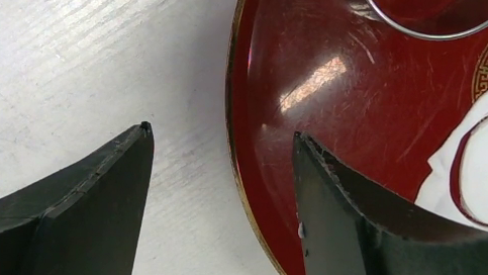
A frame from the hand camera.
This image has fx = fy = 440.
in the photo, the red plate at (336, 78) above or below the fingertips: Above.
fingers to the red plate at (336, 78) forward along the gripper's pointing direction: 0.05 m.
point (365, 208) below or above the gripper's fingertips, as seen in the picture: Below.
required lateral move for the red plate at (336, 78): Right.
